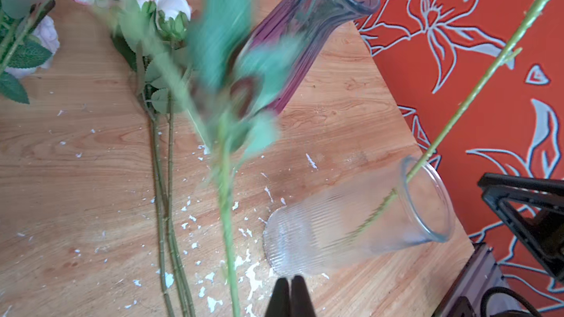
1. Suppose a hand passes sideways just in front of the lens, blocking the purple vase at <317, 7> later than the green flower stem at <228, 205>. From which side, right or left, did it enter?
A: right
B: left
B
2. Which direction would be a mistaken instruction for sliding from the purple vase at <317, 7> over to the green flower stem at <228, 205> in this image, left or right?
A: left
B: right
B
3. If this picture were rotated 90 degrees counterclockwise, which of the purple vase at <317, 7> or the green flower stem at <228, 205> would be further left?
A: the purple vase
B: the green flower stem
A
